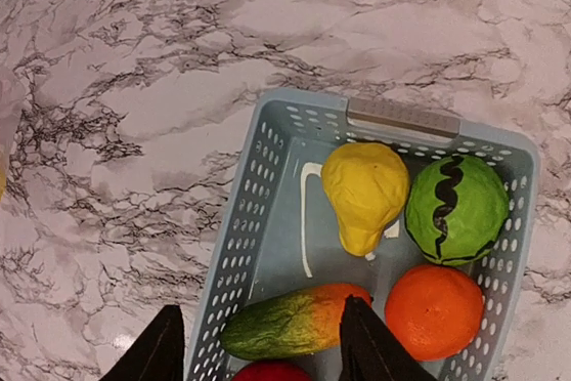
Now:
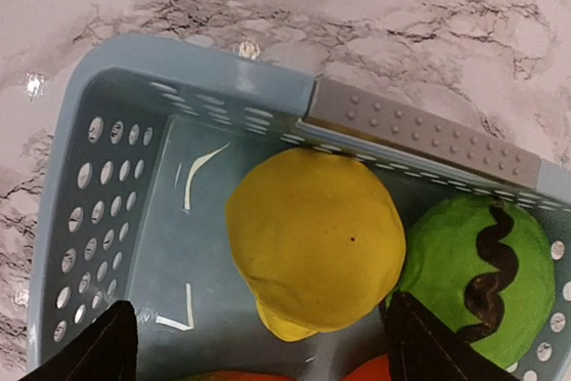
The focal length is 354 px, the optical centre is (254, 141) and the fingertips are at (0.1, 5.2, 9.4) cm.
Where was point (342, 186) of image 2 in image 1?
[372, 151]
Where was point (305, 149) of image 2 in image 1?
[357, 142]
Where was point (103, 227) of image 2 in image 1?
[260, 180]
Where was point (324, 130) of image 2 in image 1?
[360, 122]
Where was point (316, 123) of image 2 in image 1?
[354, 116]
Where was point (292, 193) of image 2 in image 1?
[347, 154]
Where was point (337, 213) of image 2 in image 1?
[368, 159]
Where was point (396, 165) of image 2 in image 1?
[404, 145]
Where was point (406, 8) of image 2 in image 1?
[415, 69]
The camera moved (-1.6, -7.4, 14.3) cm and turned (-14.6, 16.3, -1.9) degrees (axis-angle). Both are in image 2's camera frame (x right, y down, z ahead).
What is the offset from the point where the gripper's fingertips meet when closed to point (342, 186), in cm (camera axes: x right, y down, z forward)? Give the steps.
Same point in image 1: (372, 151)
Lens distortion: small
Without the rotation = (372, 151) rotated by (14.6, -16.3, 1.9) degrees = (269, 63)
Disparity in y = 63 − 186 = -123 px
Pixels from centre = 63 − 141 = -78 px
Depth = (focal length × move down − pixels from centre × move ahead) ÷ disparity = (354 × (-7.4) − (-78) × 14.3) ÷ (-123) = (-2619.6 − (-1115.4)) ÷ (-123) = -1504.2 ÷ (-123) = 12.2 cm
Right of the camera = (x − centre x) × depth ÷ focal length = (342 − 254) × 12.2 ÷ 354 = 3.0 cm
Down from the camera = (y − centre y) × depth ÷ focal length = (186 − 141) × 12.2 ÷ 354 = 1.6 cm
From the fingertips = (right, down, depth) − fingertips = (3.0, 1.6, 12.2) − (0.1, 5.2, 9.4) = (2.9, -3.6, 2.8) cm
Between the fingers? no
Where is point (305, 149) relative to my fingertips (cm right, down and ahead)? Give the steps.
Same point in image 1: (357, 142)
Lens distortion: small
Without the rotation = (357, 142) rotated by (14.6, -16.3, 1.9) degrees = (256, 53)
Disparity in y = 53 − 149 = -96 px
Pixels from centre = 53 − 141 = -88 px
Depth = (focal length × move down − pixels from centre × move ahead) ÷ disparity = (354 × (-7.4) − (-88) × 14.3) ÷ (-96) = (-2619.6 − (-1258.4)) ÷ (-96) = -1361.2 ÷ (-96) = 14.2 cm
Right of the camera = (x − centre x) × depth ÷ focal length = (305 − 254) × 14.2 ÷ 354 = 2.0 cm
Down from the camera = (y − centre y) × depth ÷ focal length = (149 − 141) × 14.2 ÷ 354 = 0.3 cm
From the fingertips = (right, down, depth) − fingertips = (2.0, 0.3, 14.2) − (0.1, 5.2, 9.4) = (1.9, -4.9, 4.8) cm
Between the fingers? no
